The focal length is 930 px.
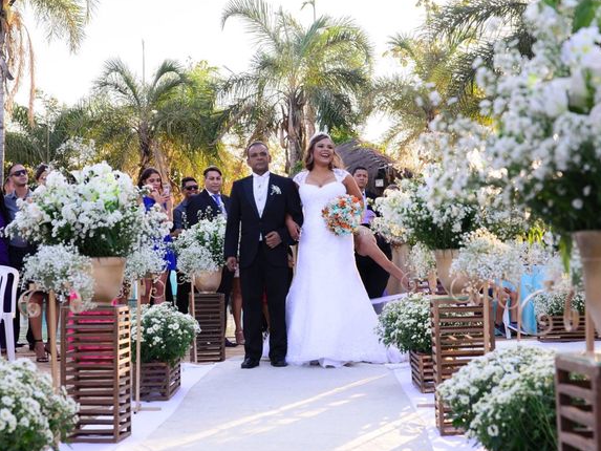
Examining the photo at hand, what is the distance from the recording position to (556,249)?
12.5 ft

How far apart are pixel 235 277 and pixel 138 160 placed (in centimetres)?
1894

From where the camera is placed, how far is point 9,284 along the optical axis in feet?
33.2

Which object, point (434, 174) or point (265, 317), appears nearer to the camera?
point (434, 174)

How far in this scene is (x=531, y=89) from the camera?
2.86m

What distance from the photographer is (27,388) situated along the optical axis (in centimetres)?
399

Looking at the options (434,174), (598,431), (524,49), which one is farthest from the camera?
(524,49)

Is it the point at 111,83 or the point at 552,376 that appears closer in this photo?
the point at 552,376

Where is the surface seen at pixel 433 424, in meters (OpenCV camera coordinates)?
(0.91, 1.36, 6.36)

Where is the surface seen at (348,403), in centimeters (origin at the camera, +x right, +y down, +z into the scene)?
(38, 139, 728)

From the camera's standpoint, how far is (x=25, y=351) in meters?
12.0

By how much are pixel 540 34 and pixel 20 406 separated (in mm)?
2480

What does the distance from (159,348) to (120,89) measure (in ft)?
77.4

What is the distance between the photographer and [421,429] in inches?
244

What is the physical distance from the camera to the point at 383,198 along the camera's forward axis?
706 cm

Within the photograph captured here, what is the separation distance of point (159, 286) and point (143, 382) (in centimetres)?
419

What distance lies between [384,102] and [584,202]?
2488 centimetres

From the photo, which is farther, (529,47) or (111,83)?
(111,83)

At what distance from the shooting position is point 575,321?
353cm

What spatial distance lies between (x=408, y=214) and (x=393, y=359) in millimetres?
3782

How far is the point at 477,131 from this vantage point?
3.15 meters

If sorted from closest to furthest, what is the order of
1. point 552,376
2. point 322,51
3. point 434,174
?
point 552,376 → point 434,174 → point 322,51

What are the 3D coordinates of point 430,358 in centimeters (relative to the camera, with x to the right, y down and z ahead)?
(106, 108, 760)
